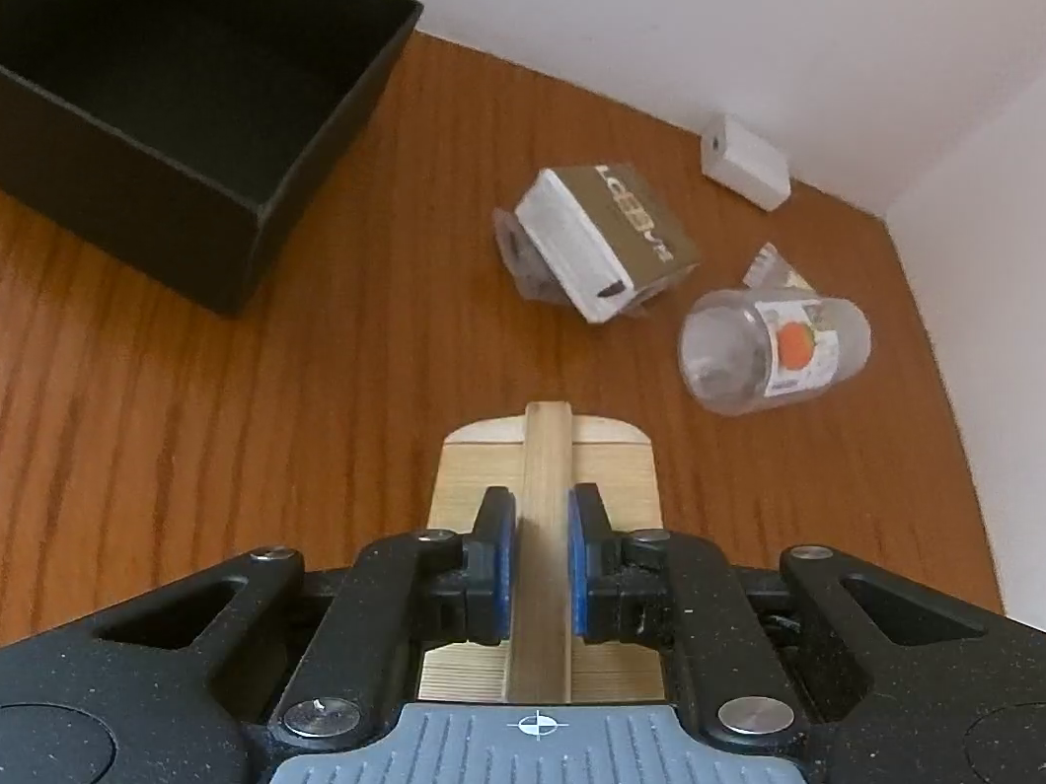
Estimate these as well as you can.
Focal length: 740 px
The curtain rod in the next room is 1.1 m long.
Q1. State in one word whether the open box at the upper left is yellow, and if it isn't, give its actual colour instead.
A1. Black

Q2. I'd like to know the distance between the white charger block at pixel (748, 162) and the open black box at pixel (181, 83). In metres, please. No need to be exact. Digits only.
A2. 0.29

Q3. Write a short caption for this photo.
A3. Gripper holding a wooden tool near assorted items

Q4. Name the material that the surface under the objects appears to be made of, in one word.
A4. Wood

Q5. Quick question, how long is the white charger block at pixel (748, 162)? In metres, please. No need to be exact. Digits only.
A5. 0.06

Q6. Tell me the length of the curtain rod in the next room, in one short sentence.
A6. The curtain rod is 1.1 m long.

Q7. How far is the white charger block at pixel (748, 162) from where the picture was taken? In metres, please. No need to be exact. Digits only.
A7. 0.39

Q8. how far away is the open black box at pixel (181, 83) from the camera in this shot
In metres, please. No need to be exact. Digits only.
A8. 0.25

